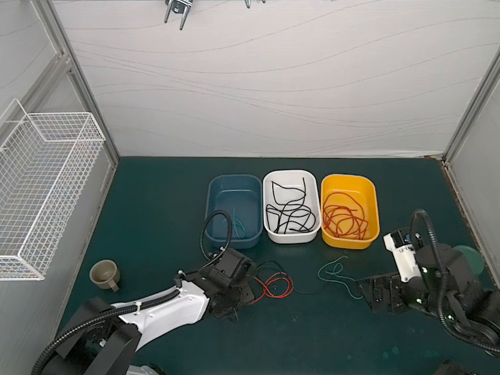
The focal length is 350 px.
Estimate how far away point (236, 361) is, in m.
0.822
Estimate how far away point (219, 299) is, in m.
0.647
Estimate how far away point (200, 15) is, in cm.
87.5
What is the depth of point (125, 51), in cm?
95.5
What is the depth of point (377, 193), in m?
1.058
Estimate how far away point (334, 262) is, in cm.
94.1
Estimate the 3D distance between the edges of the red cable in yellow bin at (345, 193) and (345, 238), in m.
0.163
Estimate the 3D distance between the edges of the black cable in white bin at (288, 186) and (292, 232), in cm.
17.0
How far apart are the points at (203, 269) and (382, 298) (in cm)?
35.0
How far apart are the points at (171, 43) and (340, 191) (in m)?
0.662
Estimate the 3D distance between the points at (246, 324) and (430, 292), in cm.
48.6
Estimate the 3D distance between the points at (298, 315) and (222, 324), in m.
0.190
